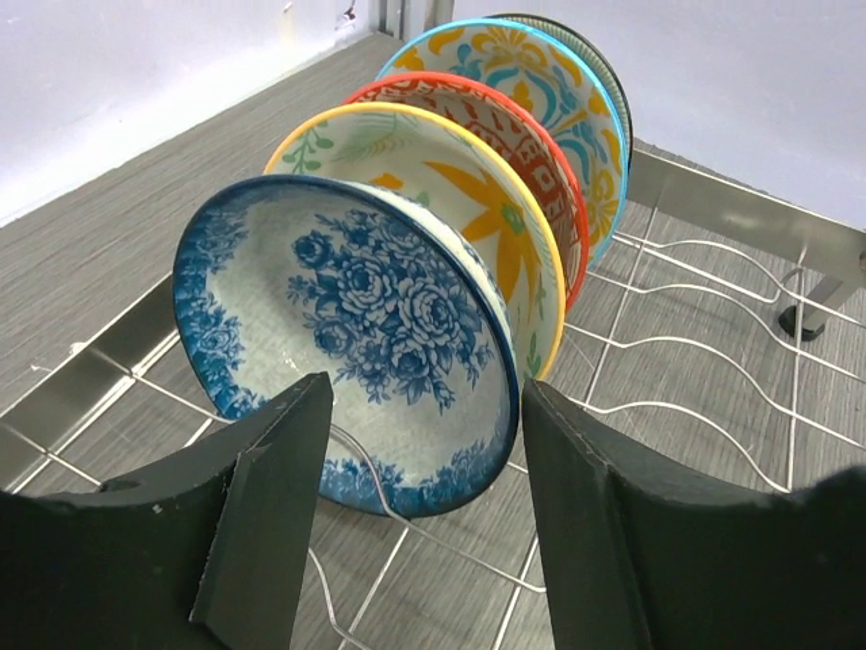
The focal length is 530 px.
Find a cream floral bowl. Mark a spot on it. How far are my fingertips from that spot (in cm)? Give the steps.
Where the fingertips would meet: at (425, 387), depth ≈ 14.9 cm
Cream floral bowl: at (398, 148), depth ≈ 17.4 cm
Forward = object depth − fingertip depth = 17.4 − 14.9 = 2.5 cm
Right of the fingertips ≈ -0.9 cm
Down from the fingertips ≈ -7.6 cm
Distance = √(forward² + right² + down²) = √(2.5² + (-0.9)² + (-7.6)²) = 8.1 cm
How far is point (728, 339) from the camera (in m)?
0.309
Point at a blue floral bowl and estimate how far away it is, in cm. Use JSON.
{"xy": [305, 274], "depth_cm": 19.7}
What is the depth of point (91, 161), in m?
0.353
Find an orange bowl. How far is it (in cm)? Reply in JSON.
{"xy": [489, 114], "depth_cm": 17.4}
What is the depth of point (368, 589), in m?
0.207
